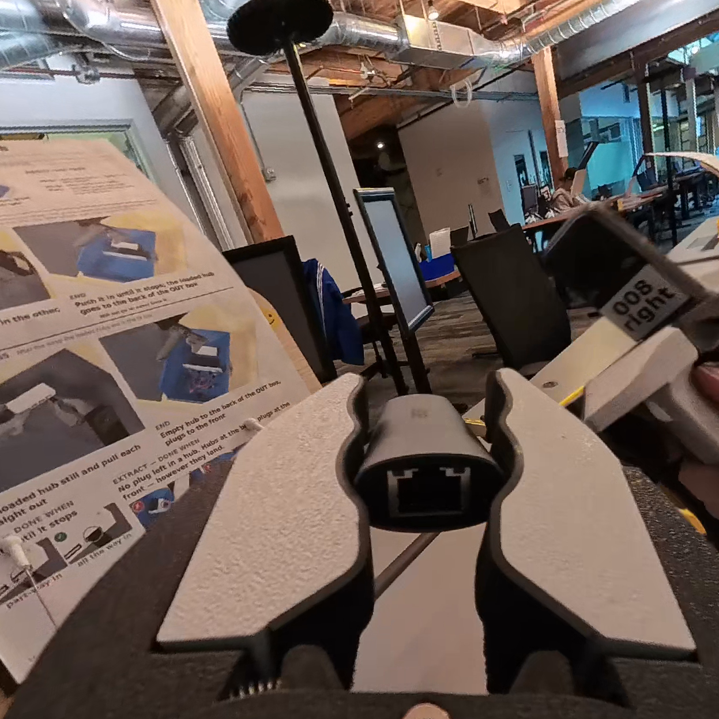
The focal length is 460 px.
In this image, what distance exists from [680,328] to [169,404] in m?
0.37

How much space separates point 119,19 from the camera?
2.92 meters

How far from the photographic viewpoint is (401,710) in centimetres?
4.7

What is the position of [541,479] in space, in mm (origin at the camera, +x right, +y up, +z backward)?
(35, -23, -83)

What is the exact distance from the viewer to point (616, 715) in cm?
4.3

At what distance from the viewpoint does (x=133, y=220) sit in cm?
48.9

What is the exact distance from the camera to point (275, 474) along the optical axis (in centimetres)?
9.1

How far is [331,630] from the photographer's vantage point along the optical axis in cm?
6.8

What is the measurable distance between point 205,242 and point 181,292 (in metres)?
0.07

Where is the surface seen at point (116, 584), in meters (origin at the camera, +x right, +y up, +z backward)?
(-0.035, -0.034, -0.072)

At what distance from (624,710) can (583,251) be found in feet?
0.84

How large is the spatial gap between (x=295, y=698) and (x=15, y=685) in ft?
1.15

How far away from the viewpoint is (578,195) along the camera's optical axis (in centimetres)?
429.9

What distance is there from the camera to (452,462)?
3.68 inches

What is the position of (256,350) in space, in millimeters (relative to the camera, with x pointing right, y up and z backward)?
(-92, 4, -468)

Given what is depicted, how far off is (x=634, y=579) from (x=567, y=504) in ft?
0.06

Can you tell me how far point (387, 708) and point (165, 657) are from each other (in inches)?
1.21

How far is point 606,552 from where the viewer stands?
6.6 cm
